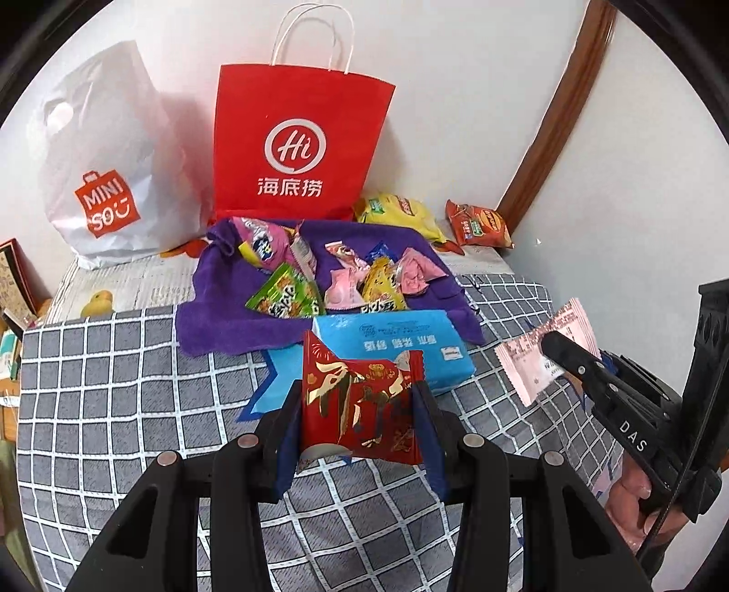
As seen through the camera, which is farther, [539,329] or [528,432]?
[528,432]

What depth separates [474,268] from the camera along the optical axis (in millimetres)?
518

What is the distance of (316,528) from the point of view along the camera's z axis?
0.592ft

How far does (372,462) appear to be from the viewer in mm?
238

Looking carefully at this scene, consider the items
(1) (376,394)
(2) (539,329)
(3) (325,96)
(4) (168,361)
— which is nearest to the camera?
(1) (376,394)

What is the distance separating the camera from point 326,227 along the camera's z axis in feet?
1.40

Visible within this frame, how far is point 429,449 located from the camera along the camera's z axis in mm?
79

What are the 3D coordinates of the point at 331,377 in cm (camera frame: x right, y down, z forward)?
(-1.0, 2.2, 9.8)

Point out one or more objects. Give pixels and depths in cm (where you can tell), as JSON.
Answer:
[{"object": "purple towel", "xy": [219, 319], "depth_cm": 25.4}, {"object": "red paper bag", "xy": [296, 146], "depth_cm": 32.2}, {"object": "red snack packet", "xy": [360, 405], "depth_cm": 9.6}, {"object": "blue tissue pack", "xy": [401, 346]}, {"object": "white plastic bag", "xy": [114, 160]}]

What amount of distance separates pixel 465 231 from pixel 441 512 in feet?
1.77

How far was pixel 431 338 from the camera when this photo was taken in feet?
0.92

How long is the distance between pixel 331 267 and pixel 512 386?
30.9cm

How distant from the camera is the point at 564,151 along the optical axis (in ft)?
1.51

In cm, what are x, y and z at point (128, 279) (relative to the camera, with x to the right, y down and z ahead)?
(-32.6, -5.3, 29.4)

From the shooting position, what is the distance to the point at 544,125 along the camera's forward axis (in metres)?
0.45

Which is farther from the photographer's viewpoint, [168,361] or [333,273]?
[333,273]

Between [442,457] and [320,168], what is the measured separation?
392 millimetres

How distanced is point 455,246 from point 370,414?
54.1 cm
